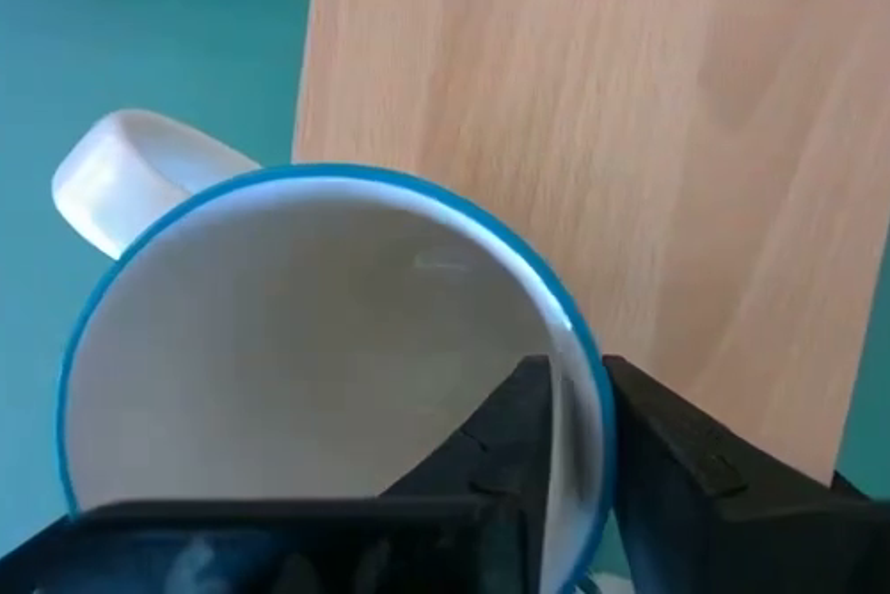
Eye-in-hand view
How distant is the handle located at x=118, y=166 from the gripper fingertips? About 92 millimetres.
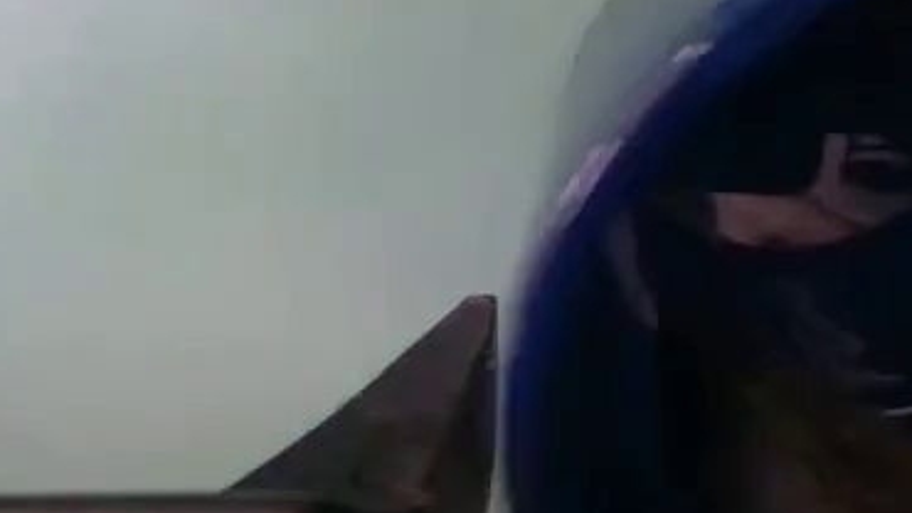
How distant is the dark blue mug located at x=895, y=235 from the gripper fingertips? About 75 millimetres.
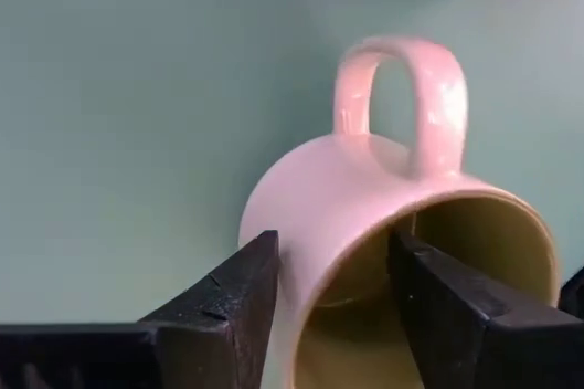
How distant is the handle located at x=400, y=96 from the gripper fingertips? About 102 millimetres.
